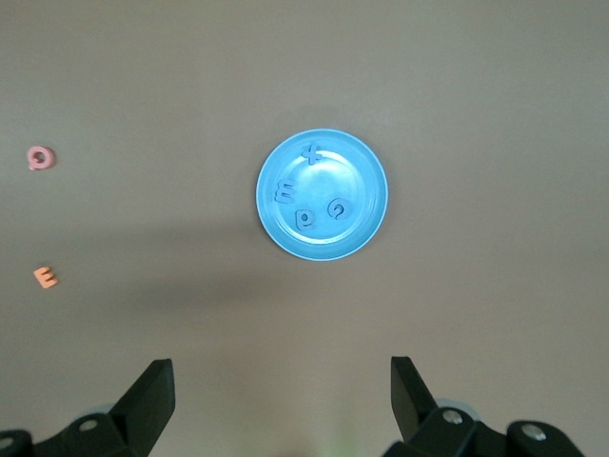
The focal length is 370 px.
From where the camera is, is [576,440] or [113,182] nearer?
[113,182]

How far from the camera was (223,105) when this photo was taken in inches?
21.40

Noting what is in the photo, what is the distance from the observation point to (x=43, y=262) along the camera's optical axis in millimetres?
572

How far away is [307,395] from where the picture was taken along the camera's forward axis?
24.76 inches

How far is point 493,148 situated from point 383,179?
18.5 centimetres

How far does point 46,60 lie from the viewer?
1.714 ft

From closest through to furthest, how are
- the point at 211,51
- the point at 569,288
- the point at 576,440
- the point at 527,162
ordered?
the point at 211,51 < the point at 527,162 < the point at 569,288 < the point at 576,440

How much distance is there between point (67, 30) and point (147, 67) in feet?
0.39

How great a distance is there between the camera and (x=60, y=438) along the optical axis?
101mm

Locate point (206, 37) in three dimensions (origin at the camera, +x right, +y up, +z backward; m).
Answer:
(-0.144, 0.277, -0.526)

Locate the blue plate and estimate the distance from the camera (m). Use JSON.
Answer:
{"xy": [357, 182], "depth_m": 0.566}

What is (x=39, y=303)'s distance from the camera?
1.912 ft

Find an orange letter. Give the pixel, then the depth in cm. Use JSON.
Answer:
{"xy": [44, 276], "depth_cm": 56.9}

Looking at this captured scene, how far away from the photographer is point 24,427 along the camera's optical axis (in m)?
0.62

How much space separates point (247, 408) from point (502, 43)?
71.0 centimetres

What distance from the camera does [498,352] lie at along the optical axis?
2.066 ft

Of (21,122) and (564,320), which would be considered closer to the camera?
(21,122)

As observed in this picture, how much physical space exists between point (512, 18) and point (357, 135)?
282mm

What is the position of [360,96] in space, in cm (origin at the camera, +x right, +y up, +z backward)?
(8.0, 19.9, -54.9)
